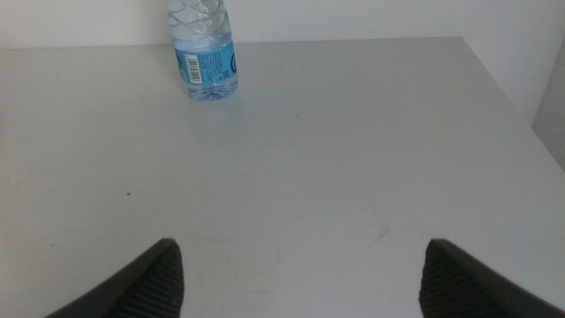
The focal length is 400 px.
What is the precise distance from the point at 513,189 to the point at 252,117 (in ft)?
0.841

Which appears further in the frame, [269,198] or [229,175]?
[229,175]

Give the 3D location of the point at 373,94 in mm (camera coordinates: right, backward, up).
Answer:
(106, -466, 75)

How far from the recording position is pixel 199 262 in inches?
11.24

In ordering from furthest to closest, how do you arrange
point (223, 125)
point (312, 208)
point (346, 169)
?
point (223, 125), point (346, 169), point (312, 208)

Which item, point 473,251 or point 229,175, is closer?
point 473,251

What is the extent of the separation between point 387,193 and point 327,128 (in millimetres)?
109

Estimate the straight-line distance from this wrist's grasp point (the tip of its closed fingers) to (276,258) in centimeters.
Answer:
17.2

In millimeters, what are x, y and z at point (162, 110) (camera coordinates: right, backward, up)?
(-137, -458, 55)

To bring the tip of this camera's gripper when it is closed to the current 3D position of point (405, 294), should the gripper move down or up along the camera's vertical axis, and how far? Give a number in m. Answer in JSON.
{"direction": "down", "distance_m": 0.056}

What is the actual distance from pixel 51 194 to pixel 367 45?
1.447 feet

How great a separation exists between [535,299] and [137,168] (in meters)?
0.349

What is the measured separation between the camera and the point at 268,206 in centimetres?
32.8

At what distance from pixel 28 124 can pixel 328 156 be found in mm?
335

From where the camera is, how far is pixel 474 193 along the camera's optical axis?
32.9cm

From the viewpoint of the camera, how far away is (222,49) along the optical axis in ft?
1.430

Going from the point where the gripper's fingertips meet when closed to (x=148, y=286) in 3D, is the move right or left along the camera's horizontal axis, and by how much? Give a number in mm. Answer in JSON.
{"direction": "left", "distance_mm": 38}

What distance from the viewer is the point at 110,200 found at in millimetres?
343

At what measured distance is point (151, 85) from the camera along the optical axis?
51.0 cm

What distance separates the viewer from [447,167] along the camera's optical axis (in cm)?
35.6

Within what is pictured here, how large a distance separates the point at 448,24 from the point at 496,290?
0.564 m

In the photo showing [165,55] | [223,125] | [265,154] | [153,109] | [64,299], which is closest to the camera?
[64,299]

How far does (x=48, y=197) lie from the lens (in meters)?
0.348

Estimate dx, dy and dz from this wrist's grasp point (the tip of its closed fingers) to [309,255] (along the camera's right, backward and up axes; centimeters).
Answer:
(1.2, -16.8, -3.8)

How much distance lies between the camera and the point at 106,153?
0.397 meters

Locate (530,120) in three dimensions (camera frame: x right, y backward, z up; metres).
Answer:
(0.404, -0.657, 0.062)

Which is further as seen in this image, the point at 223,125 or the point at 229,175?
the point at 223,125
